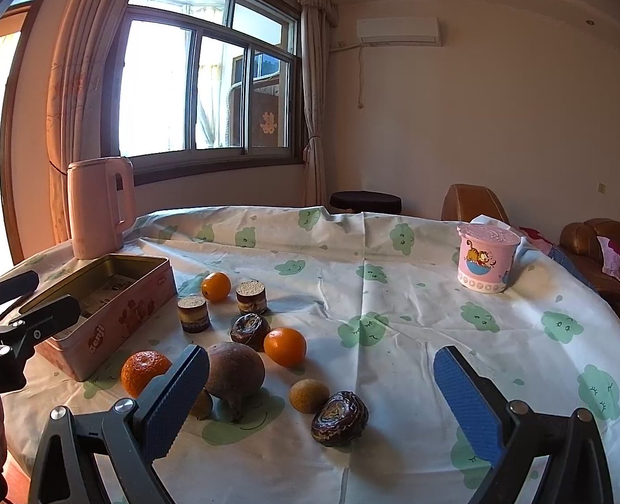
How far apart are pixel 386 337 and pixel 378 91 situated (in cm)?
260.4

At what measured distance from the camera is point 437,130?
2069 millimetres

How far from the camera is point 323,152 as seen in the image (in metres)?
2.534

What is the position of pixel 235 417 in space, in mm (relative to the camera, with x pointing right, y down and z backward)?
(-54, 116, -162)

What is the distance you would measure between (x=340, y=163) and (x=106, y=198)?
7.931 feet

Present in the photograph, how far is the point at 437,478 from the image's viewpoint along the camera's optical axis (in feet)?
0.358

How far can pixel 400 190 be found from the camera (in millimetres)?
2423

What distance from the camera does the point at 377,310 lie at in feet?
0.981

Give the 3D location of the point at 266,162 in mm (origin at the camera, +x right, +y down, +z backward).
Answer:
(-342, -702, -2030)

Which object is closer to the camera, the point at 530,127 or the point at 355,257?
the point at 355,257

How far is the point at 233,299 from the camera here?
328 millimetres

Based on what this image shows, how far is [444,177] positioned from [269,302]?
92.69 inches

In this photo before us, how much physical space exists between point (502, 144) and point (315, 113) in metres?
1.693

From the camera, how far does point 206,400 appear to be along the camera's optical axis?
0.162m

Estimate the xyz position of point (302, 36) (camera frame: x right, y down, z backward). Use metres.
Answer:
(-0.093, -1.965, -1.906)

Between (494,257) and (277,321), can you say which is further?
(494,257)

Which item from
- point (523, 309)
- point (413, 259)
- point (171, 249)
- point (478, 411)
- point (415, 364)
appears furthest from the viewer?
point (171, 249)

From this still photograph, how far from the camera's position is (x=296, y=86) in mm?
2188

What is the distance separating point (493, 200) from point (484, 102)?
1.325 m

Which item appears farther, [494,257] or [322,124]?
[322,124]

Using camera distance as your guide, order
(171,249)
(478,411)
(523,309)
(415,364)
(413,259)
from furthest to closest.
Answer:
(171,249) → (413,259) → (523,309) → (415,364) → (478,411)

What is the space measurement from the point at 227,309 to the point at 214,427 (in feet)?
0.541

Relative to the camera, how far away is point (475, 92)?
5.806ft
